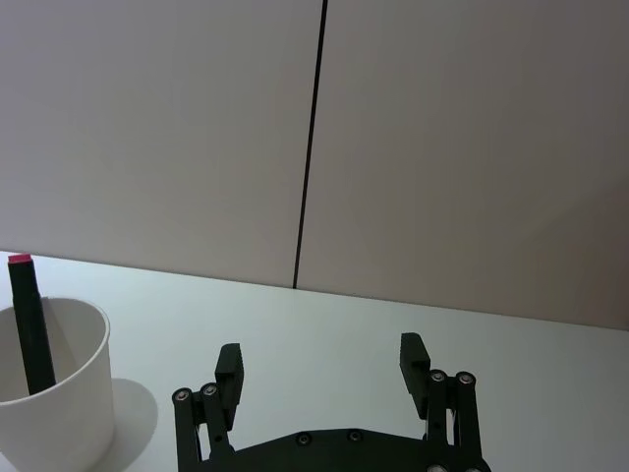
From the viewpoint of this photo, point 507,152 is 36.8 cm away.
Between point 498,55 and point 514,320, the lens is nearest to point 498,55.
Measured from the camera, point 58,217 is 45.6 cm away.
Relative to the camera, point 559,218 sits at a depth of 40.1 cm.
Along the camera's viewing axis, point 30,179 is 43.0 cm out.
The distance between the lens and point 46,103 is 38.1 cm.
